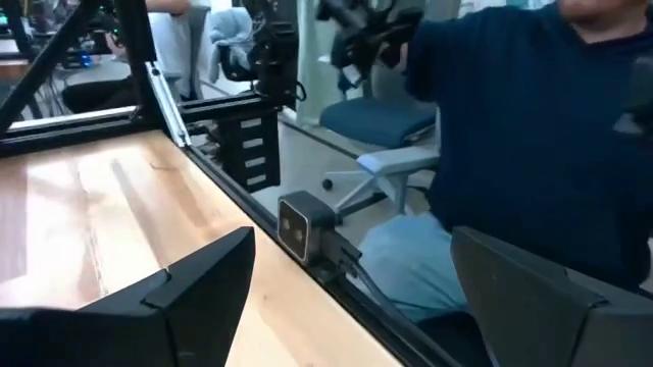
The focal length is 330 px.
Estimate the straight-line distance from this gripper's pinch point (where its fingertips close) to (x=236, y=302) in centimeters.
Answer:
4.2

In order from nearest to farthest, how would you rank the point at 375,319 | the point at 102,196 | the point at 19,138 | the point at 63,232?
1. the point at 375,319
2. the point at 63,232
3. the point at 102,196
4. the point at 19,138

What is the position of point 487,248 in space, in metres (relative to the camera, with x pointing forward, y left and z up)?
(0.088, -0.042, -0.017)

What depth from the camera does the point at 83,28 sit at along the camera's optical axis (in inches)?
18.28

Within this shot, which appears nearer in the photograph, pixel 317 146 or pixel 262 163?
pixel 262 163

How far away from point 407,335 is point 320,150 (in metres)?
2.546

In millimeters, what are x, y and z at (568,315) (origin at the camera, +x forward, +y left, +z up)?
(63, -46, -25)

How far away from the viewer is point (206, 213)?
35.1 cm

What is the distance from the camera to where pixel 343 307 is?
0.248m

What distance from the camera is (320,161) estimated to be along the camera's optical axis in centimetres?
252.4

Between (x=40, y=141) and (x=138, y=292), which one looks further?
(x=40, y=141)

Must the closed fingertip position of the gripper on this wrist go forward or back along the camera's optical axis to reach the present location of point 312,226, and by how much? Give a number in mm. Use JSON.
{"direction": "forward", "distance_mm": 144}

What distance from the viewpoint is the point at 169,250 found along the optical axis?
0.299 metres

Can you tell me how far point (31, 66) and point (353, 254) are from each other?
0.519 m

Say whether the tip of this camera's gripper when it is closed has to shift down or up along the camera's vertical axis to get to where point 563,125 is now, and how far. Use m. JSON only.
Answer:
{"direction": "up", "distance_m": 0.091}

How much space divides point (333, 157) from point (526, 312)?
2545 mm

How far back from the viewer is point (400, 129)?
59.97 inches

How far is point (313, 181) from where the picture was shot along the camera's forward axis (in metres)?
2.233

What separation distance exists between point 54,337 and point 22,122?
649mm

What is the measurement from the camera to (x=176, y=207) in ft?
1.181

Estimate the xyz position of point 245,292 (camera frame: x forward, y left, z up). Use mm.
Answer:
(96, 24, -31)

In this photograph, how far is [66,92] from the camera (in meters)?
1.834

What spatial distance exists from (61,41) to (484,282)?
0.596m

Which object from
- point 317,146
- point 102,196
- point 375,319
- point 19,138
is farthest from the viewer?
point 317,146

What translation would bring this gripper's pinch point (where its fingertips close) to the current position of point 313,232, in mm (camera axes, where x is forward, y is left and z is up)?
(147, 22, -17)

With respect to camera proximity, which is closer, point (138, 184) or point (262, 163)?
point (138, 184)

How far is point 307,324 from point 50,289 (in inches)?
8.08
